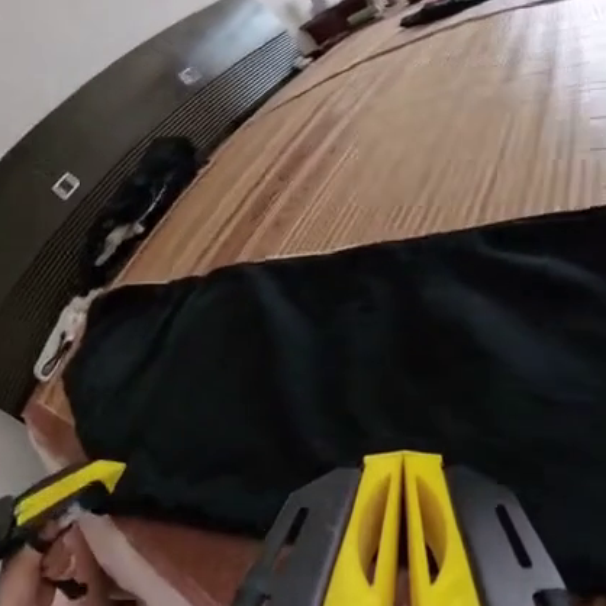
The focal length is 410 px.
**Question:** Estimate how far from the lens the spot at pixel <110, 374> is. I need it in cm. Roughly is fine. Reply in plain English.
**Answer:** The depth of the spot at pixel <110, 374> is 73 centimeters.

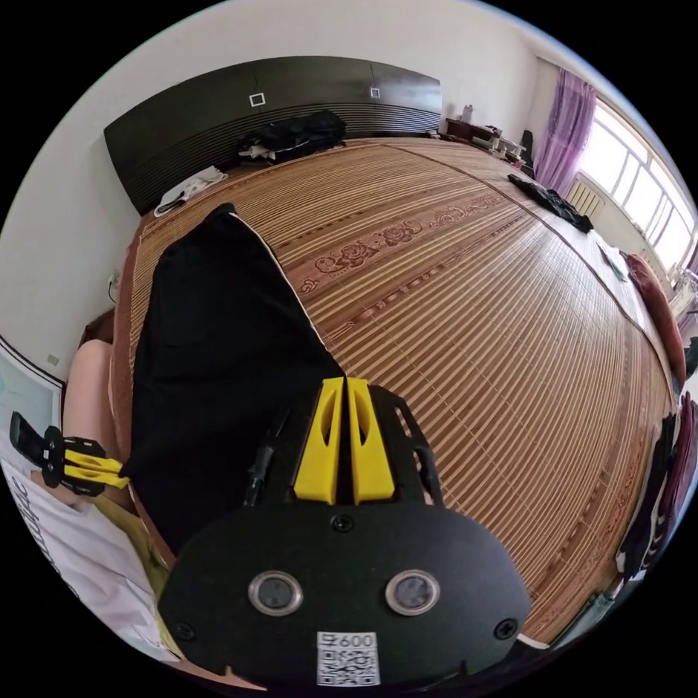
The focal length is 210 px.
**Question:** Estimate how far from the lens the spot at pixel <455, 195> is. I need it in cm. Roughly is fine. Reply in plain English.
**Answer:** The depth of the spot at pixel <455, 195> is 54 centimeters.

